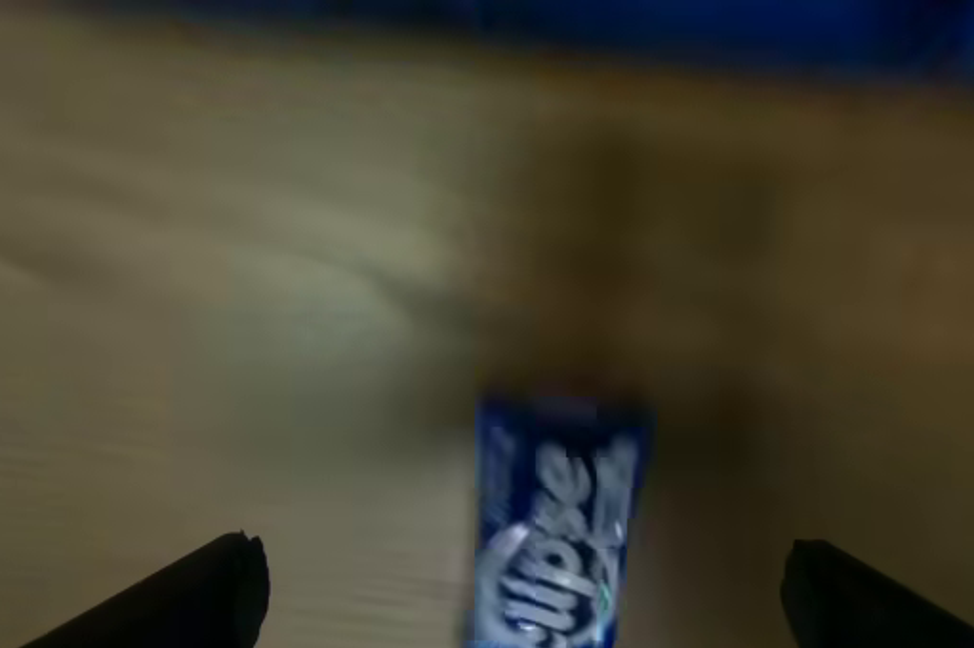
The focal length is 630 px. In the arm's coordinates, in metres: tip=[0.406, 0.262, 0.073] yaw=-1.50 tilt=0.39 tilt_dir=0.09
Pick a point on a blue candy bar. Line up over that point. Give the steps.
Blue candy bar: at (555, 561)
Where the gripper would land: (538, 447)
Offset right in the picture ~ 0.005 m
Offset up in the picture ~ -0.028 m
Picture right, in the arm's axes = (cos(yaw), sin(yaw)) = (cos(-1.50), sin(-1.50)) = (0.071, -0.997)
Picture up, in the arm's axes = (-sin(yaw), cos(yaw)) = (0.997, 0.071)
Move = offset right * picture right + offset up * picture up = 0.005 * (0.071, -0.997) + (-0.028) * (0.997, 0.071) = (-0.028, -0.007) m
Target = tip + move = (0.406, 0.262) + (-0.028, -0.007) = (0.378, 0.255) m
Length of the move = sqrt((-0.028)**2 + (-0.007)**2) = 0.029 m
Lined up before moving (within 0.02 m)? 0.029 >= 0.02, so no
